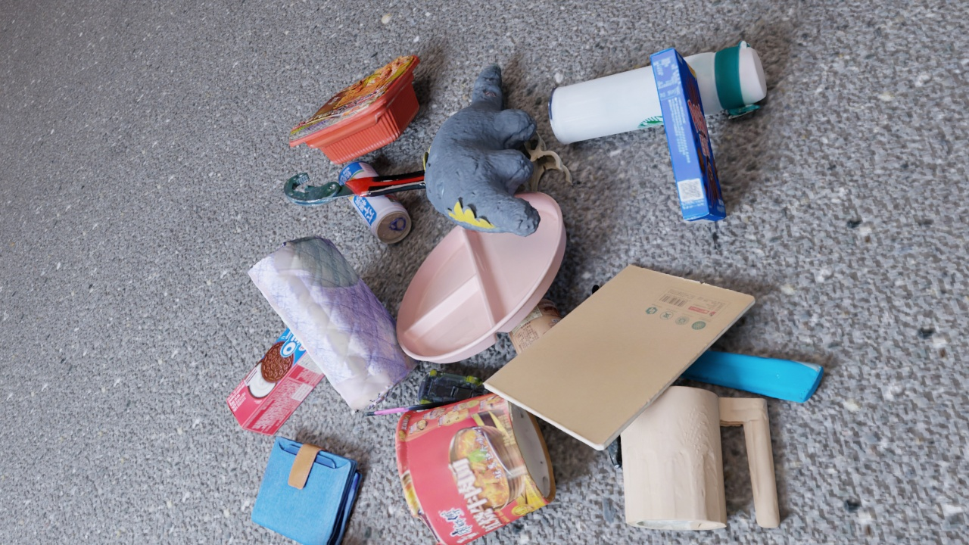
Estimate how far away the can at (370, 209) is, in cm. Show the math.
Edges: (344, 165), (403, 239)
Actual size parallel to the image plane ≈ 12.6 cm
Apparent size = sqrt((403 - 344)^2 + (239 - 165)^2) = 95 px
Focal length ≈ 690 px
Distance from the camera = focal length * actual size / apparent size = 690 * 12.6 / 95 = 91.5 cm
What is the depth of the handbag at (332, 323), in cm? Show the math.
Edges: (281, 246), (391, 389)
Actual size parallel to the image plane ≈ 19.9 cm
Apparent size = sqrt((391 - 281)^2 + (389 - 246)^2) = 180 px
Distance from the camera = focal length * actual size / apparent size = 690 * 19.9 / 180 = 76.3 cm
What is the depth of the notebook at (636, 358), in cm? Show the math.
Edges: (485, 385), (753, 298)
Actual size parallel to the image plane ≈ 25.1 cm
Apparent size = sqrt((753 - 485)^2 + (385 - 298)^2) = 282 px
Distance from the camera = focal length * actual size / apparent size = 690 * 25.1 / 282 = 61.4 cm
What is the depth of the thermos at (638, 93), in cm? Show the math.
Edges: (550, 126), (764, 71)
Actual size parallel to the image plane ≈ 24.0 cm
Apparent size = sqrt((764 - 550)^2 + (126 - 71)^2) = 221 px
Distance from the camera = focal length * actual size / apparent size = 690 * 24.0 / 221 = 74.9 cm
